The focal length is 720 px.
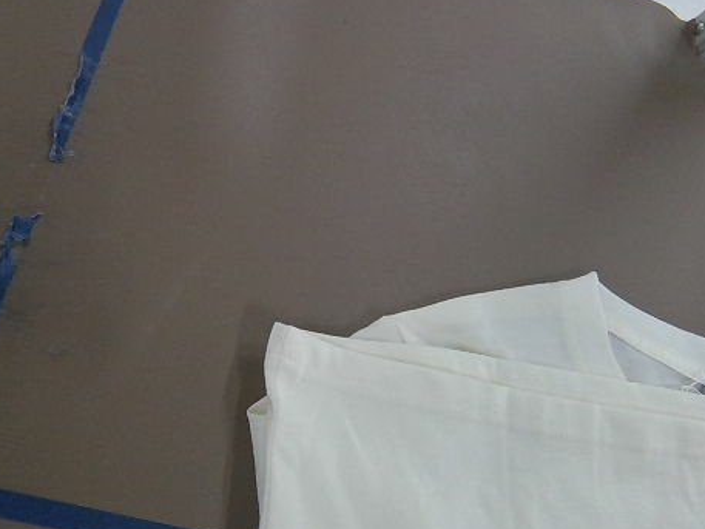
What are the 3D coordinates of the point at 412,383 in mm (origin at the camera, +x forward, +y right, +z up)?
(344, 29, -57)

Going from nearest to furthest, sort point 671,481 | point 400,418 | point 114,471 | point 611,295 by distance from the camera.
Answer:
point 114,471, point 400,418, point 671,481, point 611,295

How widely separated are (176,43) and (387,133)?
120 millimetres

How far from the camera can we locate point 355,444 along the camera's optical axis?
324 millimetres

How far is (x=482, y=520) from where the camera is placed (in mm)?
333

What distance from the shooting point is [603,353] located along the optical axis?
1.288ft

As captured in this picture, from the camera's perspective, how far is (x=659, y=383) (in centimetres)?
40.0

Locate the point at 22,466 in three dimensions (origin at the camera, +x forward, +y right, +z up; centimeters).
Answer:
(27.2, -12.7, -7.8)

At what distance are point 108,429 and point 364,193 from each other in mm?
171

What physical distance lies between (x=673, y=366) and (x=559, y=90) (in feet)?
0.585

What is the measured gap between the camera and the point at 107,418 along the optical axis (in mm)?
290

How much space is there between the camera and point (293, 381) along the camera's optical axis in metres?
0.321

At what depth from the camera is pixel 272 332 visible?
1.055 ft

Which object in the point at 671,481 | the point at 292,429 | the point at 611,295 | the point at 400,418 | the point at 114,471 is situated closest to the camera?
the point at 114,471

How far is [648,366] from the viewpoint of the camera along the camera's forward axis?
401 millimetres

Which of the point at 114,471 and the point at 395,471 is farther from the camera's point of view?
the point at 395,471

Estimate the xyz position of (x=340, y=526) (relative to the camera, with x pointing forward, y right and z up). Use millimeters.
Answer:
(309, -5, -112)

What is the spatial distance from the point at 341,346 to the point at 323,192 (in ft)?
0.265

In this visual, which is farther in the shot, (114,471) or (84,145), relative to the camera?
(84,145)

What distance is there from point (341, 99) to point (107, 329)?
6.93 inches

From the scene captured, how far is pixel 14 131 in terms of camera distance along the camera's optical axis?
316mm

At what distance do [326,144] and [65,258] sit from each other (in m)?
0.144

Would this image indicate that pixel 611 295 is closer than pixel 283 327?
No
